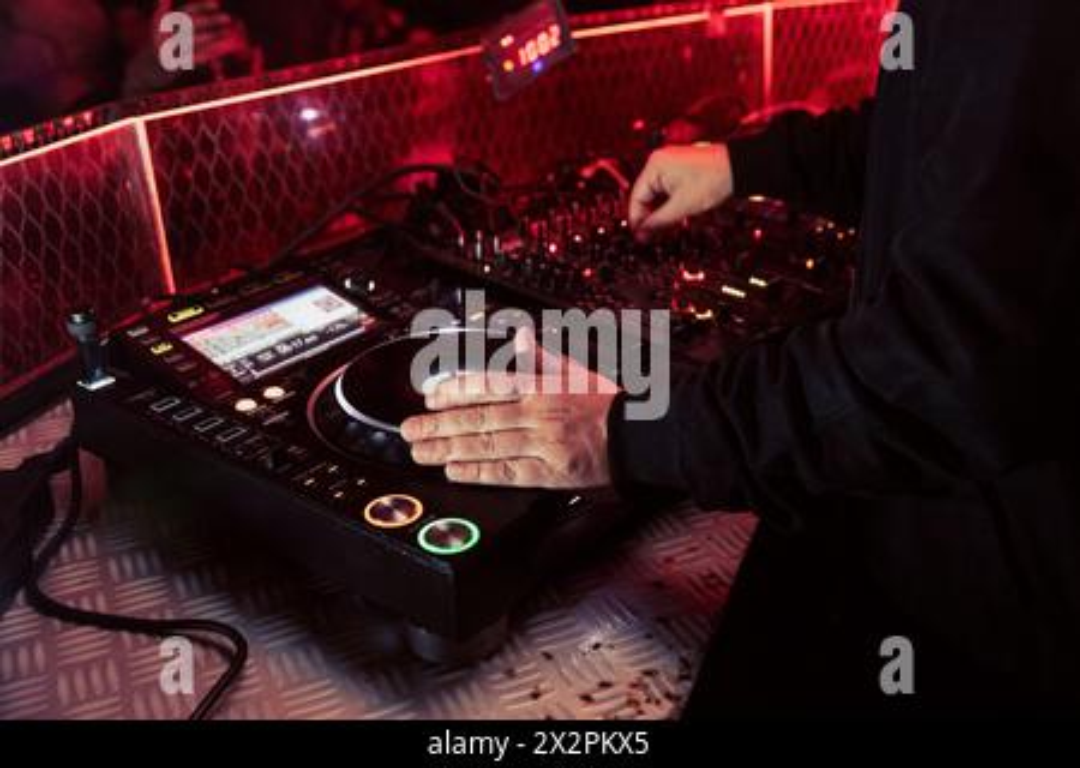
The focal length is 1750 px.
Question: Which is farther away in this picture, pixel (968, 238) or pixel (327, 322)?
Answer: pixel (327, 322)

Question: Tell me the distance from the camera to the jog wheel platter at (392, 390). Answer in feet.
Answer: approx. 5.0 feet

Question: Which is nearer to the camera, would you say: pixel (274, 37) or pixel (798, 435)?
Answer: pixel (798, 435)

Question: How far do you reckon the jog wheel platter at (392, 390) is from pixel (968, 238)? Answer in feet.
Answer: approx. 1.7 feet

